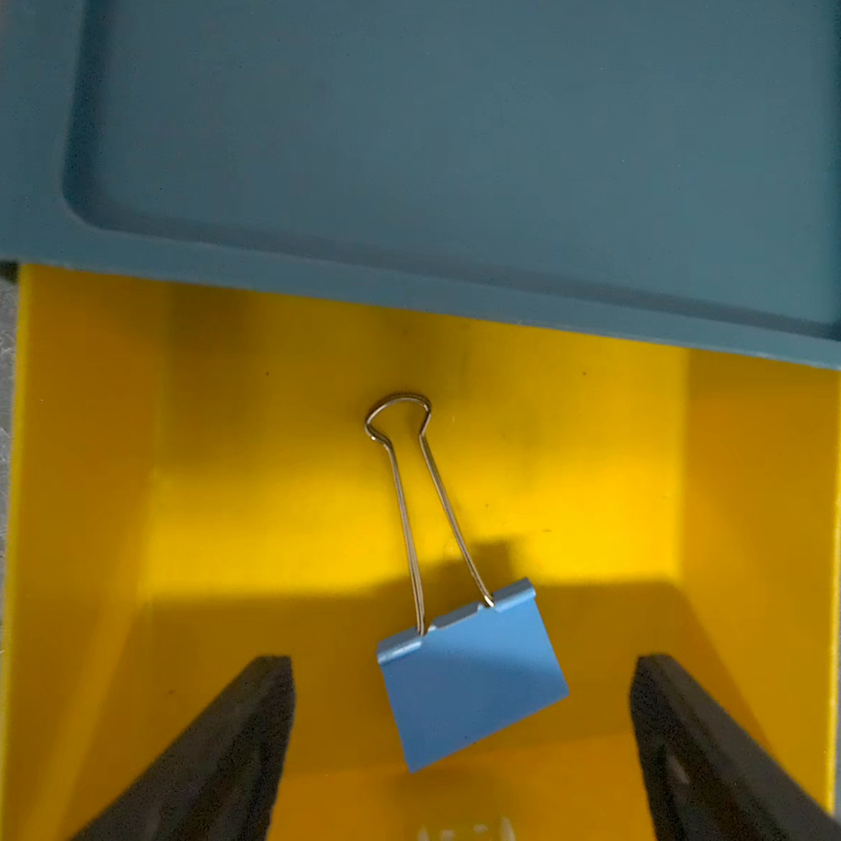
**Question:** Which side of the image would the yellow top drawer seen at (77, 507) move toward on its way to the blue binder clip, the left or the right? Format: JSON
**Answer:** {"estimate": "right"}

**Question:** To drag the blue binder clip across to the yellow top drawer seen at (77, 507), does it go up or down in the image? Format: JSON
**Answer:** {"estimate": "up"}

**Question:** In the direction the gripper is pointing, would moving 58 mm take the fingertips beyond the blue binder clip? Format: JSON
**Answer:** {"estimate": true}

